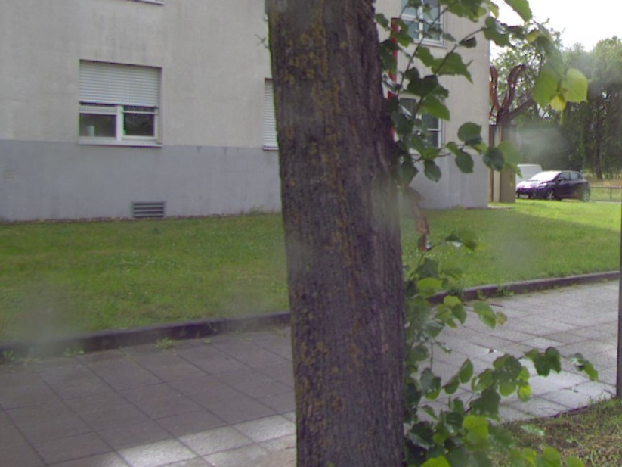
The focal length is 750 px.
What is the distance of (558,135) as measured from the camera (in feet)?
176

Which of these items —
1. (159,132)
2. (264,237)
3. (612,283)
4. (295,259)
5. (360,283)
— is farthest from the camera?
(159,132)

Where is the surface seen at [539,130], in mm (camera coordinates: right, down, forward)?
(18342, -7866, 58124)

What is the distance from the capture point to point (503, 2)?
2594 mm

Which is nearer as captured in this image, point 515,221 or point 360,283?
point 360,283

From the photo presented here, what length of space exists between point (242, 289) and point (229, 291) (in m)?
0.31

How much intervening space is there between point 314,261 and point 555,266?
288cm

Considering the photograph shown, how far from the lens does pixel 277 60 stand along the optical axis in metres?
16.4

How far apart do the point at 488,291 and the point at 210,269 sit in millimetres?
3025

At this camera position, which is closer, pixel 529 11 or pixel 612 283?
pixel 529 11

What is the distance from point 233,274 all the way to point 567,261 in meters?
4.14

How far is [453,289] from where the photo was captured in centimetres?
739

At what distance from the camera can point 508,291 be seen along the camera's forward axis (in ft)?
25.5

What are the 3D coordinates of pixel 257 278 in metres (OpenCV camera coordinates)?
(-0.53, 0.45, 8.14)

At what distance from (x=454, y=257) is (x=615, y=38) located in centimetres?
5750

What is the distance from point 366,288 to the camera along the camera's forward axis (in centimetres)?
730

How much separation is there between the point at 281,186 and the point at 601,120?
39449 mm

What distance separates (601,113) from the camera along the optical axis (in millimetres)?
49113

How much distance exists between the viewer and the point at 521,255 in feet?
32.2

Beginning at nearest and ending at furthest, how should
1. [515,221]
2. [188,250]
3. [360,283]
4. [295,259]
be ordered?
[360,283] < [295,259] < [188,250] < [515,221]

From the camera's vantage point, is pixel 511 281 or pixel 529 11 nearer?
pixel 529 11

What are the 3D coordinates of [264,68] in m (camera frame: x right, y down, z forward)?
(-0.96, -3.39, 16.24)

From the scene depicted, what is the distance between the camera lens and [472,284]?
7.58m
